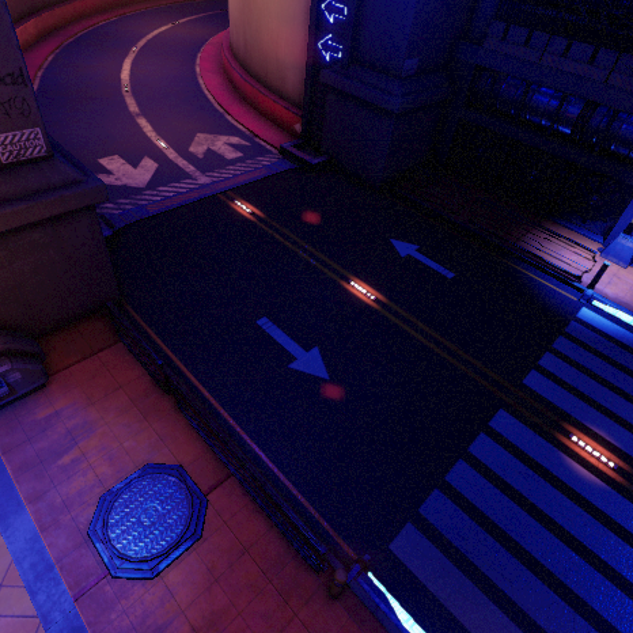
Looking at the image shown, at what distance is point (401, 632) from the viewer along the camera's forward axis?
26.4ft

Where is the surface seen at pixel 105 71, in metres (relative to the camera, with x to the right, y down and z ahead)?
(-13.78, -16.06, 27.64)

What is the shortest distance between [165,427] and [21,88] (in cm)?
779

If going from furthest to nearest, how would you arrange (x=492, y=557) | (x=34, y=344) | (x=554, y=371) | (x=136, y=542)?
(x=554, y=371), (x=34, y=344), (x=492, y=557), (x=136, y=542)

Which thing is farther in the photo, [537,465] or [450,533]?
[537,465]

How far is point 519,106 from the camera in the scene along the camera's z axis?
17.8 m

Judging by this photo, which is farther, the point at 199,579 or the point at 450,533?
the point at 450,533

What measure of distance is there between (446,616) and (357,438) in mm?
3828

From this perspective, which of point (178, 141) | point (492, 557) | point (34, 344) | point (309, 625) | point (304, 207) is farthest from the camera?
point (178, 141)

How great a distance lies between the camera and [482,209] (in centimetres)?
1919

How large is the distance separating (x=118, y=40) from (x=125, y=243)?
2749 cm

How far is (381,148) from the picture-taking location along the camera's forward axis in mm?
18663

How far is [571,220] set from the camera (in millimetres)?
18810

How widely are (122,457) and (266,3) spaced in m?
22.6

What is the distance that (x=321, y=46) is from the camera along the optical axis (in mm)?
18834

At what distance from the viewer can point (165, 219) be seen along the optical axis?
16570 mm

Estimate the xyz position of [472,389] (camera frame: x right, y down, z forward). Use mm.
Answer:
(4365, 2001, 12267)

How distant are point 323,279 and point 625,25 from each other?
14994mm

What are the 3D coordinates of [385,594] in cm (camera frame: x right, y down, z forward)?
(129, 516, 843)

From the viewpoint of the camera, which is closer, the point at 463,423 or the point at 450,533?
the point at 450,533

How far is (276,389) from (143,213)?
9.48 m

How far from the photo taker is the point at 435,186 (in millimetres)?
20316

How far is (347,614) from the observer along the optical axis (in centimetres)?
815
